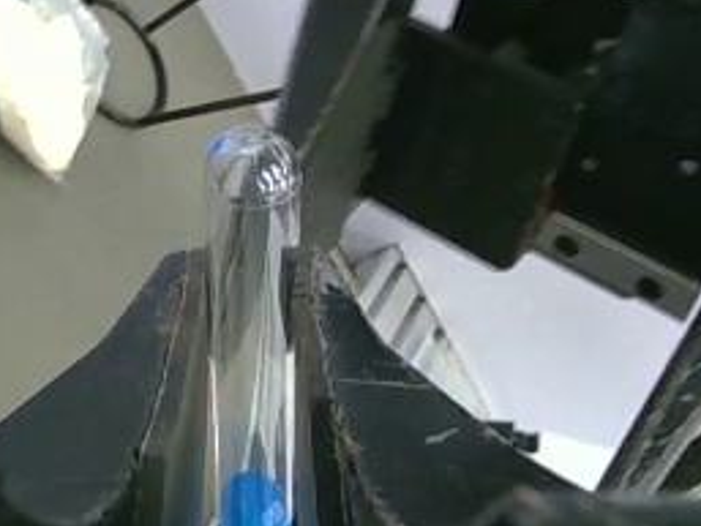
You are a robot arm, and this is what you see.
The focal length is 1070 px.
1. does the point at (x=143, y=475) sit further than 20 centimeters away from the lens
No.
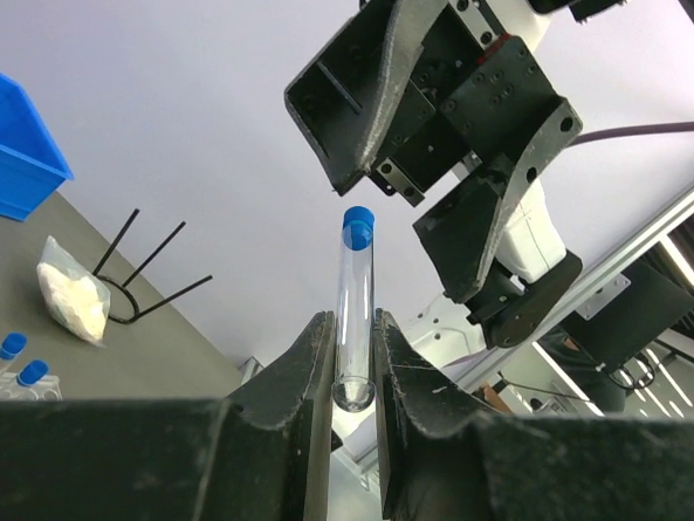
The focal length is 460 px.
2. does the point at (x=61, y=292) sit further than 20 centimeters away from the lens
Yes.
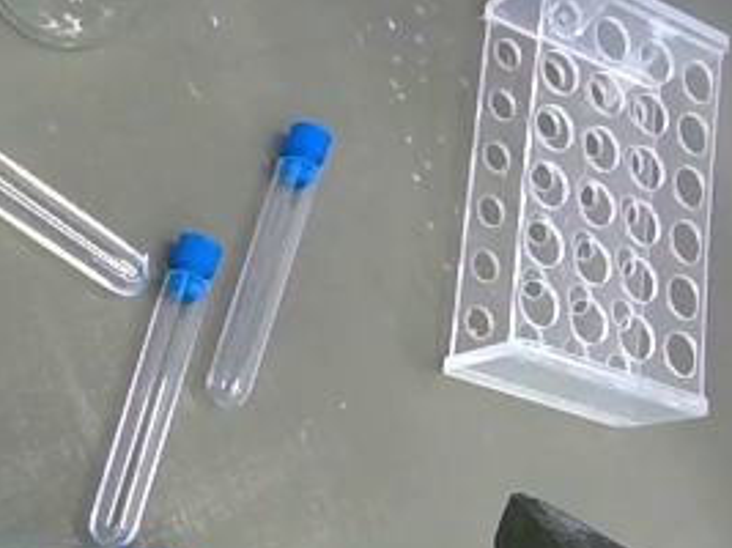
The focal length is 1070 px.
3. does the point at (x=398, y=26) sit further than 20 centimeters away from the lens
Yes.
